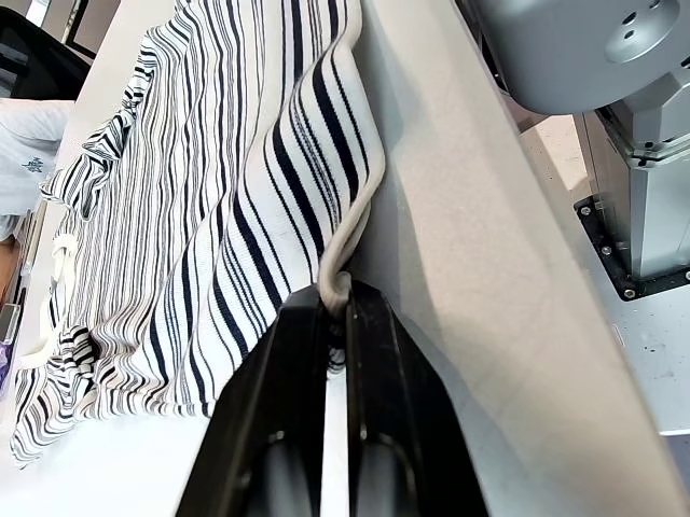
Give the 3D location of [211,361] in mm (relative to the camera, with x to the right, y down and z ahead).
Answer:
(-53, 32, 126)

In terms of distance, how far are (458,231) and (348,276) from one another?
3.4 centimetres

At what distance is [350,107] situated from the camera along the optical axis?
0.095 metres

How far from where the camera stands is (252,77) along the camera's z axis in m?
0.171

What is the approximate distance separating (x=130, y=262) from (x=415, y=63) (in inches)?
9.44

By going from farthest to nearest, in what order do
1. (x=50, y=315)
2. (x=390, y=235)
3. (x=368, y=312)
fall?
(x=50, y=315) > (x=390, y=235) > (x=368, y=312)

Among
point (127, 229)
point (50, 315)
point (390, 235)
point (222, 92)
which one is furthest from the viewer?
point (50, 315)

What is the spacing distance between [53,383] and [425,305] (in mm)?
330

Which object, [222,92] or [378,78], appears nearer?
[378,78]

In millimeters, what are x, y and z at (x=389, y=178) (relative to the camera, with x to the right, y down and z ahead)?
(13, -31, 101)

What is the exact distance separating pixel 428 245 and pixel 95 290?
0.319 m

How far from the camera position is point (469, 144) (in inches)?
3.75

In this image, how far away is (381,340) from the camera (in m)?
0.065

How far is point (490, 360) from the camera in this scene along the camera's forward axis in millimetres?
80

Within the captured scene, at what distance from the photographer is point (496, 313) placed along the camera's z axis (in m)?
0.081

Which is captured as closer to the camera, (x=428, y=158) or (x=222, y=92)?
(x=428, y=158)

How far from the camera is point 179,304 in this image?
162 millimetres

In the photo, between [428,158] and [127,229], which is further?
[127,229]

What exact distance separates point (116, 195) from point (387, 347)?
36.5 centimetres

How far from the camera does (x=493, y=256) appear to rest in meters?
0.084

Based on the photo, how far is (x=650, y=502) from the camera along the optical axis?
0.222 feet

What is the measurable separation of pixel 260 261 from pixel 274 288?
11mm

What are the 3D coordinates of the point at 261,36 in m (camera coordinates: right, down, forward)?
(-0.046, -0.127, 0.172)
